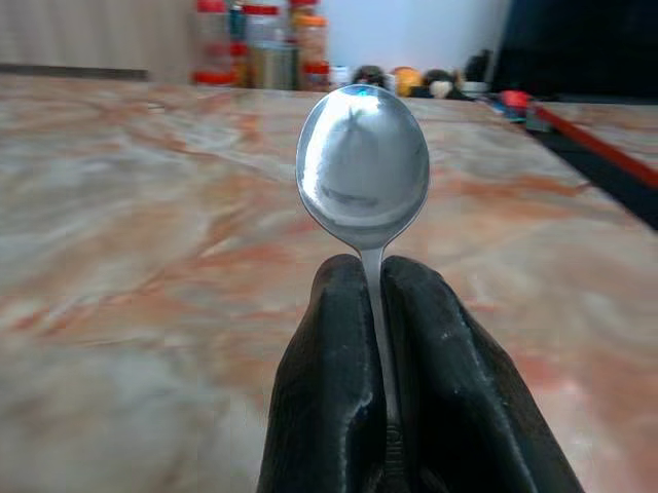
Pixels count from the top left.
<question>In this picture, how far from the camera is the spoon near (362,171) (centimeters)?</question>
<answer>about 12.3 centimeters</answer>
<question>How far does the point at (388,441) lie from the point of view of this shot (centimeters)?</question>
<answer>about 6.8 centimeters</answer>
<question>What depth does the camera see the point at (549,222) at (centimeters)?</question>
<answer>about 35.2 centimeters</answer>
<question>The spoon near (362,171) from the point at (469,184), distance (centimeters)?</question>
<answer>about 32.2 centimeters</answer>
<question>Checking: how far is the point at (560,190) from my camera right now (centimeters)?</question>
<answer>about 41.5 centimeters</answer>
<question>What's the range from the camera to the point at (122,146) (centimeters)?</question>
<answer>about 45.7 centimeters</answer>
